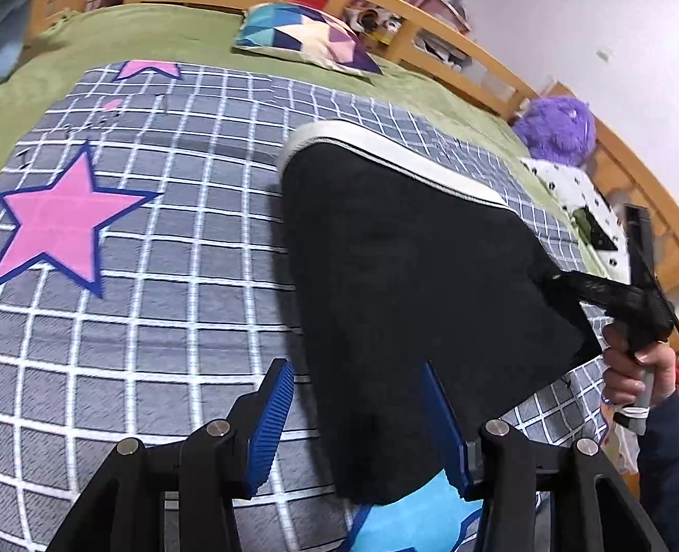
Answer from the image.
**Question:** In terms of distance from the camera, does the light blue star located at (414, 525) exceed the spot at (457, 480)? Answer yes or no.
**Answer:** yes

